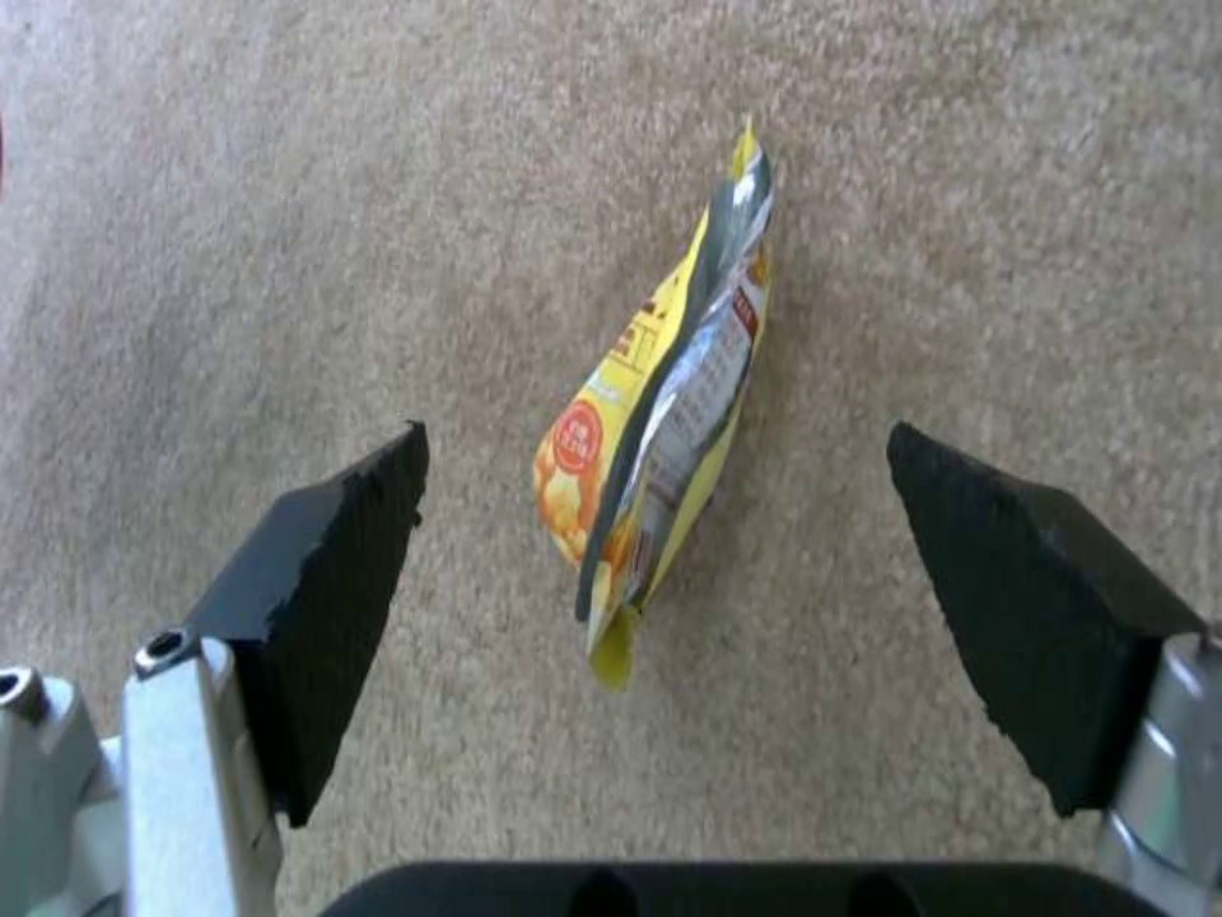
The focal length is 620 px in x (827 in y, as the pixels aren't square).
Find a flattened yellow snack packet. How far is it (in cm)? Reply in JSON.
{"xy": [654, 471], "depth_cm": 14.9}
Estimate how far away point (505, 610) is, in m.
0.208
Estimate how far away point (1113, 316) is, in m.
0.151
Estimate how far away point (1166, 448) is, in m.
0.142
